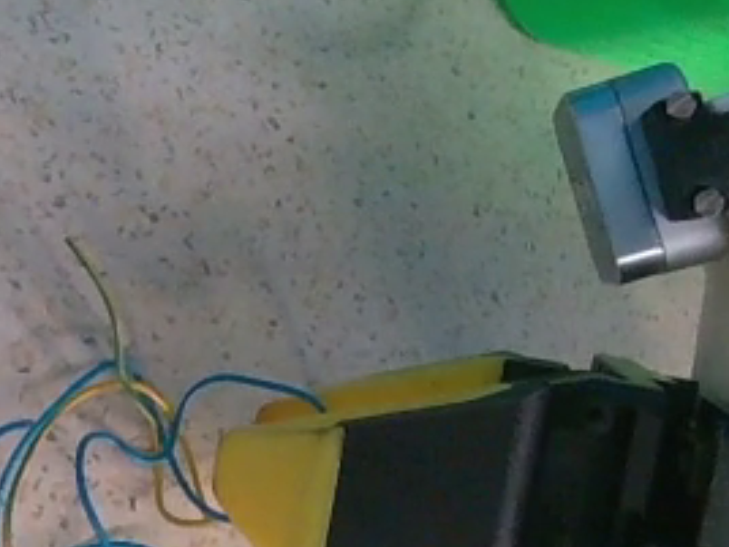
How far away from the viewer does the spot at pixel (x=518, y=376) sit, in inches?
From the lens, the spot at pixel (x=518, y=376) is about 9.9 in away.
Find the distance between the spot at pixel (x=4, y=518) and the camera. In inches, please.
In this image, the depth of the spot at pixel (x=4, y=518) is roughly 9.0 in.
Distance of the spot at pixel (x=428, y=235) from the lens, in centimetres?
Looking through the camera, the spot at pixel (x=428, y=235) is about 36.6 cm away.
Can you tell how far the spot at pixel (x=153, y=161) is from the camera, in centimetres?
In this image, the depth of the spot at pixel (x=153, y=161) is roughly 28.4 cm.
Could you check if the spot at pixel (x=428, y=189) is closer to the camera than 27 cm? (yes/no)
no
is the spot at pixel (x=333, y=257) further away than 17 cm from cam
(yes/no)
yes
